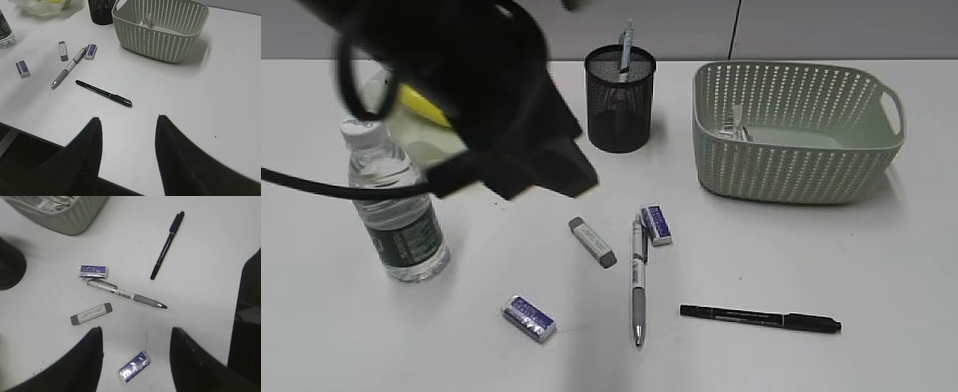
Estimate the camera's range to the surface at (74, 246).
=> about 37.8 centimeters
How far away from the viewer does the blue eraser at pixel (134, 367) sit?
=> about 30.8 centimeters
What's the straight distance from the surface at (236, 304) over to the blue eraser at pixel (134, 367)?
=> about 18.6 centimeters
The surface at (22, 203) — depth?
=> about 30.3 centimeters
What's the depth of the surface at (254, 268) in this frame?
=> about 34.4 centimeters
